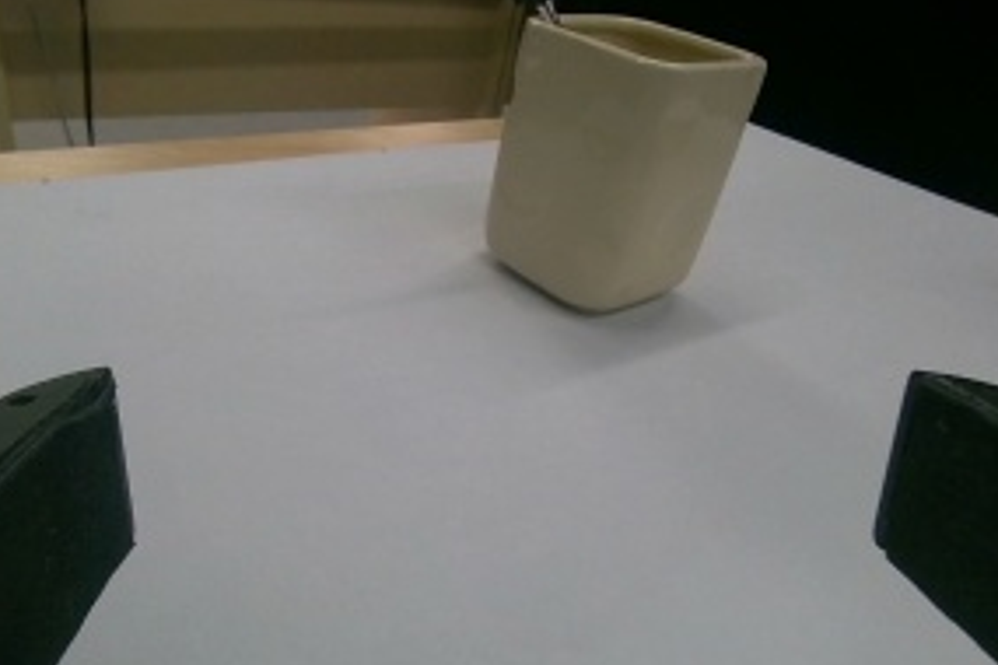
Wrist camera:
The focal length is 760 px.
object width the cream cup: 9.8 cm.
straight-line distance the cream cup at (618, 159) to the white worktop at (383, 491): 16.0 cm.
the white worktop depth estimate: 23.3 cm.
